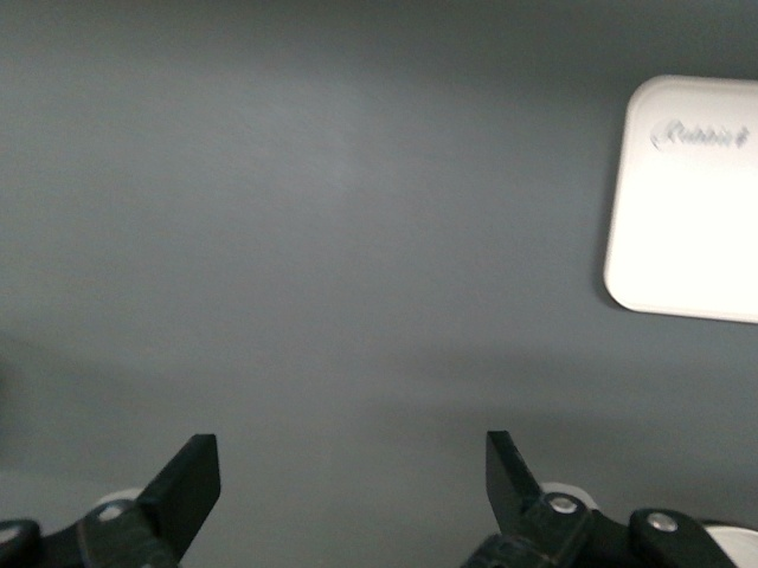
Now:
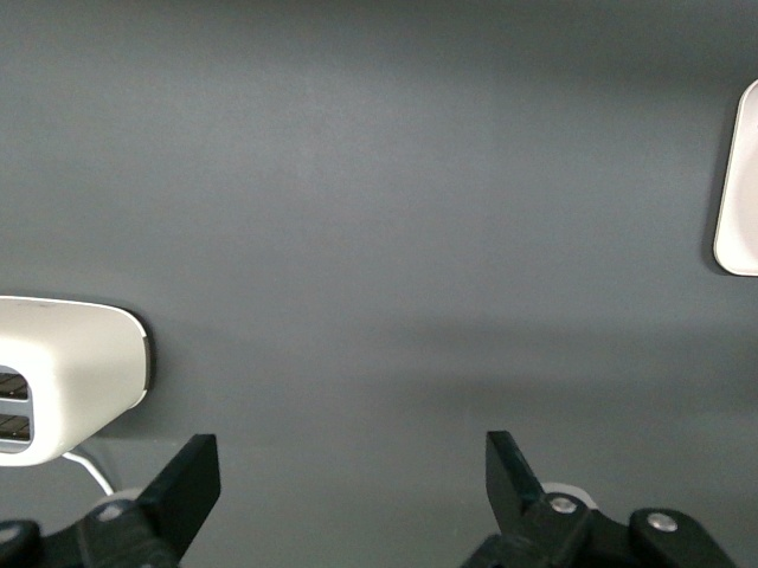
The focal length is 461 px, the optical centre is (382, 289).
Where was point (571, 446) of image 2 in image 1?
[442, 502]
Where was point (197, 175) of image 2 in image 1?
[28, 172]
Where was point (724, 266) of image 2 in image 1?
[614, 299]
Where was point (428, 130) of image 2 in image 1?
[277, 132]
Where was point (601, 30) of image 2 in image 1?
[469, 26]
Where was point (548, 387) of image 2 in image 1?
[415, 430]
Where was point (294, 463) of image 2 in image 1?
hidden
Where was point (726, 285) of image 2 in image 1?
[619, 321]
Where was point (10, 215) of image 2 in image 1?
out of view
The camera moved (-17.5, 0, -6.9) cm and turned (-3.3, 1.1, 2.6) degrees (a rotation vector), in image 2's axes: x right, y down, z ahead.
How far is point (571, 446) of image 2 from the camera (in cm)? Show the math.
In image 1: (442, 502)
Lens distortion: small
Without the rotation = (442, 502) rotated by (3.3, -1.1, -2.6) degrees = (440, 467)
Shift in x = 440 - 571 = -131 px
Pixels from centre = 440 - 382 = 58 px
Depth = (focal length * move right - pixels from centre * move ahead) / shift = (461 * (-17.5) - 58 * (-6.9)) / (-131) = (-8067.5 - (-400.2)) / (-131) = -7667.3 / (-131) = 58.5 cm
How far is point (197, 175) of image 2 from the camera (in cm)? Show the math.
In image 1: (28, 172)
Lens distortion: small
Without the rotation = (28, 172) rotated by (3.3, -1.1, -2.6) degrees = (2, 158)
Shift in x = 2 - 197 = -195 px
Pixels from centre = 2 - 382 = -380 px
Depth = (focal length * move right - pixels from centre * move ahead) / shift = (461 * (-17.5) - (-380) * (-6.9)) / (-195) = (-8067.5 - 2622) / (-195) = -10689.5 / (-195) = 54.8 cm
